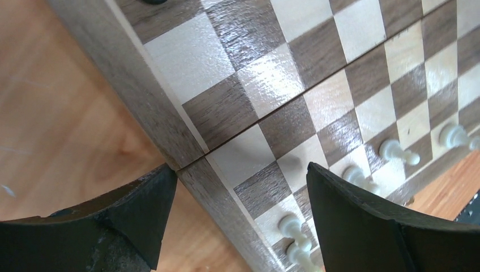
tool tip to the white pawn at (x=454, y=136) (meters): 0.178
